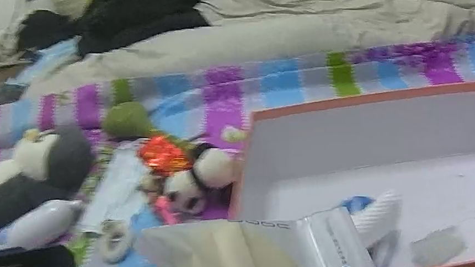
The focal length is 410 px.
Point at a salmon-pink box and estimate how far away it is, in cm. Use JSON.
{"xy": [464, 163], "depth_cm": 52.4}
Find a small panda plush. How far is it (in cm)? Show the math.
Position in the image: (213, 172)
Endpoints: (190, 214), (210, 144)
Size in the image = sqrt((210 - 190)^2 + (214 - 144)^2) = 73 px
True size: about 10.4 cm
Distance from the camera = focal length * true size / size in the image = 410 * 10.4 / 73 = 58.4 cm
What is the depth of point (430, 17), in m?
0.833
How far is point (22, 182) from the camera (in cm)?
65.3
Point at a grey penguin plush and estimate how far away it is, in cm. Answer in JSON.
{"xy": [51, 163], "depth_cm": 66.4}
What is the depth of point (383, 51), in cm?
78.9
